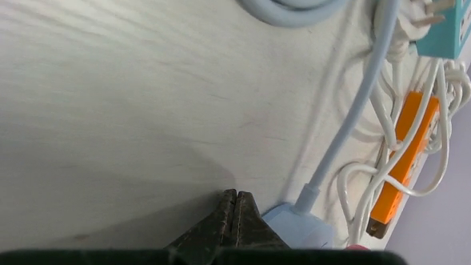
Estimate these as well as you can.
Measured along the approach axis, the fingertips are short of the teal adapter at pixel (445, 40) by 15 cm.
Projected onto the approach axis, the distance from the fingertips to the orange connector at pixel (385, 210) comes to 11 cm.
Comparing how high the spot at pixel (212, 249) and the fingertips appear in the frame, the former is lower.
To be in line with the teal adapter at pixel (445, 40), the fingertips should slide 16 cm right.
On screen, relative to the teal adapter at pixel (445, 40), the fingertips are lower.
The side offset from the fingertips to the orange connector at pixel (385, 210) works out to 17 cm right.
